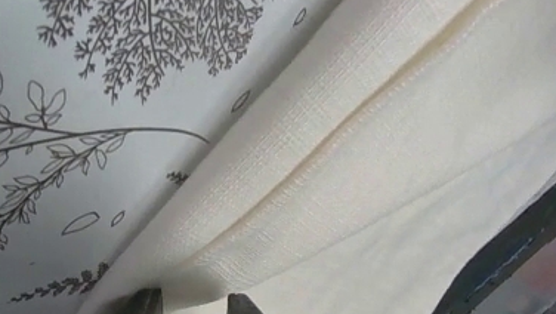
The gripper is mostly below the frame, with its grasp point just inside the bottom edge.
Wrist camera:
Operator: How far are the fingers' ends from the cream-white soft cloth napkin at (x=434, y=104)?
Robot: approx. 9.7 cm
